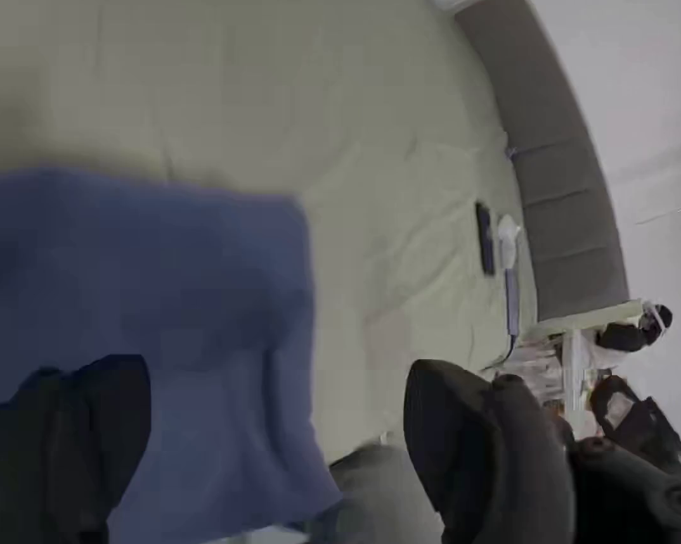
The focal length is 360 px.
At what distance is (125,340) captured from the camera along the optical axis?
159 mm

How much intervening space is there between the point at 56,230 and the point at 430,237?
440 mm

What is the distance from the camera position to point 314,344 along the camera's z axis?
0.278 meters

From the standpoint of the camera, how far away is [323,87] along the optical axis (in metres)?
0.334

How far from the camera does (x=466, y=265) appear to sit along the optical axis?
23.79 inches

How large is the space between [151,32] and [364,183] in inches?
9.89

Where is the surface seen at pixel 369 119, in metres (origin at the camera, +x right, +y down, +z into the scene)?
(0.039, -0.179, 0.401)

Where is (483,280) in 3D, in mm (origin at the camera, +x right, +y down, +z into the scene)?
(276, 23, 672)

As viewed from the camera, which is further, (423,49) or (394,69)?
(423,49)

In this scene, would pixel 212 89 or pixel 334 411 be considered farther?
pixel 334 411

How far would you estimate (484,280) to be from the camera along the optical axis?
26.69 inches

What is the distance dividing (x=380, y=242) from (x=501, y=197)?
0.623 m

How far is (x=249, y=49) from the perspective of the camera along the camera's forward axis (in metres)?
0.255

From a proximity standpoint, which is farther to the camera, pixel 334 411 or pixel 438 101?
pixel 438 101

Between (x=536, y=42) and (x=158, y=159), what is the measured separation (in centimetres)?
126.3

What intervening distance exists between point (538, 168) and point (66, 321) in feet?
3.709

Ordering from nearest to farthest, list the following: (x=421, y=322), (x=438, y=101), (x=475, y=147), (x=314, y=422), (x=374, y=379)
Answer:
1. (x=314, y=422)
2. (x=374, y=379)
3. (x=421, y=322)
4. (x=438, y=101)
5. (x=475, y=147)

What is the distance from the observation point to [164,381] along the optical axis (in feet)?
0.573

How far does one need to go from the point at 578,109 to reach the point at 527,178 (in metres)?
0.277

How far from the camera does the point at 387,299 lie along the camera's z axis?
37.7cm

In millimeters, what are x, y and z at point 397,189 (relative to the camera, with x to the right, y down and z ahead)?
(72, -98, 430)

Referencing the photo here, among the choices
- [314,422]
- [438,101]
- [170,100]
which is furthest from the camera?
[438,101]

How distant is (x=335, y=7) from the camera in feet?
1.279
